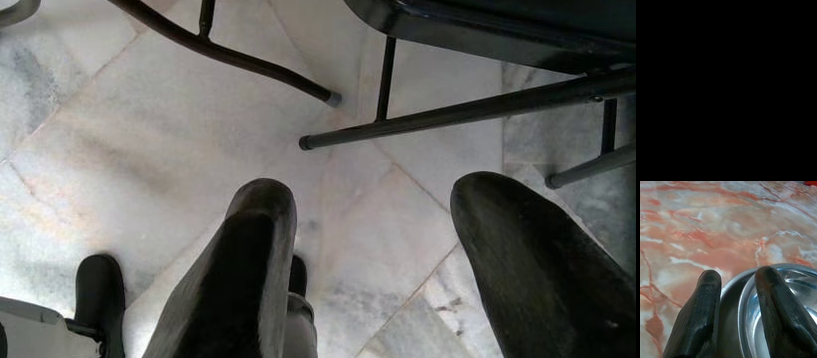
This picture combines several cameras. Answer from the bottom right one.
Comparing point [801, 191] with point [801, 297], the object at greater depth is point [801, 191].
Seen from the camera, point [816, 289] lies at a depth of 16.7 cm.
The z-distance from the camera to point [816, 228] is 38.7 cm.
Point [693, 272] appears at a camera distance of 19.2 cm.
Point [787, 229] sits 34.0 cm from the camera.
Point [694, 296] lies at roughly 7.0 cm from the camera.
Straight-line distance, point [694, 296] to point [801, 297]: 14.5 cm.
